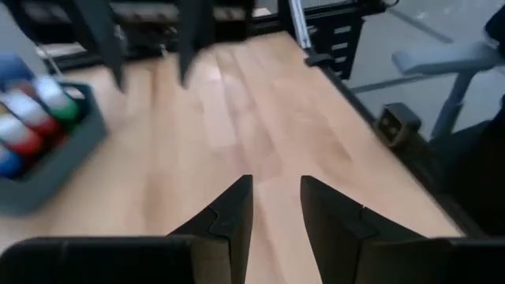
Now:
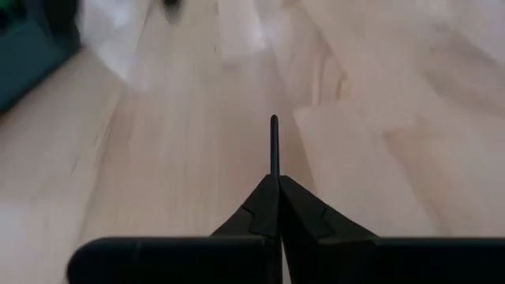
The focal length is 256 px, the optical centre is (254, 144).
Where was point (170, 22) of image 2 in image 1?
[170, 115]
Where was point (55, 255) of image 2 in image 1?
hidden
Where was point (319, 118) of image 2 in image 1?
[268, 187]
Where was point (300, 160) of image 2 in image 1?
[259, 211]
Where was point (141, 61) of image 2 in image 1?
[156, 147]
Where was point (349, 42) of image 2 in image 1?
[284, 138]
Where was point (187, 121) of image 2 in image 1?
[195, 190]
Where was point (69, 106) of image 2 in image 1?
[112, 180]
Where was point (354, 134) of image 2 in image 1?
[285, 196]
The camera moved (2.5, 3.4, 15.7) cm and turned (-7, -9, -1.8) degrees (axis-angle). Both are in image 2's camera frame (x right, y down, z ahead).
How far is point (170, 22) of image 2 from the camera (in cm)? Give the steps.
Same point in image 1: (170, 115)
Lens distortion: small
Without the rotation = (170, 115) rotated by (7, 9, 1.8) degrees = (213, 82)
Shift in y = 82 − 22 = 60 px
Pixels from centre = 82 − 144 = -62 px
Depth = (focal length × move down − pixels from centre × move ahead) / shift = (256 × 3.4 − (-62) × 15.7) / 60 = (870.4 − (-973.4)) / 60 = 1843.8 / 60 = 30.7 cm
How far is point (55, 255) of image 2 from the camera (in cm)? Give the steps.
Same point in image 1: hidden, so can't triangulate
Estimated depth ≈ 14.1 cm
